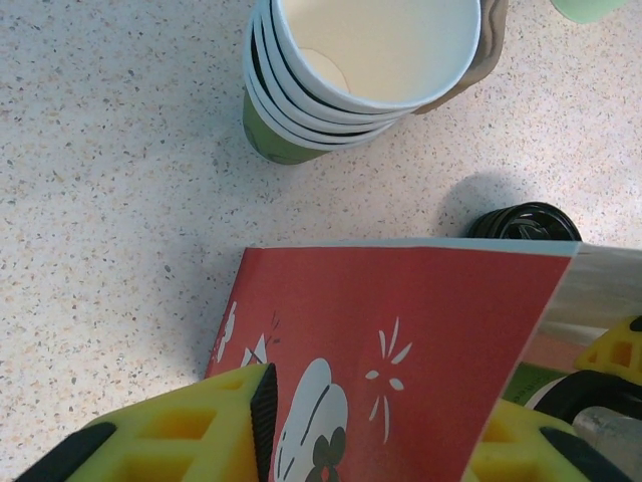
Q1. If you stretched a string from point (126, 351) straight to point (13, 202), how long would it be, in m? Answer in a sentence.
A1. The distance separating point (126, 351) and point (13, 202) is roughly 0.123m.

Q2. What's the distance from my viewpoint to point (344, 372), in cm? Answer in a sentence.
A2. From the viewpoint of this photo, point (344, 372) is 9.1cm away.

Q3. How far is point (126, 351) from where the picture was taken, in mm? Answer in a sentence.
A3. In camera coordinates, point (126, 351) has a depth of 272mm.

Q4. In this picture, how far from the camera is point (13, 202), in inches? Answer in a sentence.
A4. Seen from the camera, point (13, 202) lies at a depth of 9.9in.

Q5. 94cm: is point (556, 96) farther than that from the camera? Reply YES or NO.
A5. NO

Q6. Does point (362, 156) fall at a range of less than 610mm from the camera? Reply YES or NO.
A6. YES

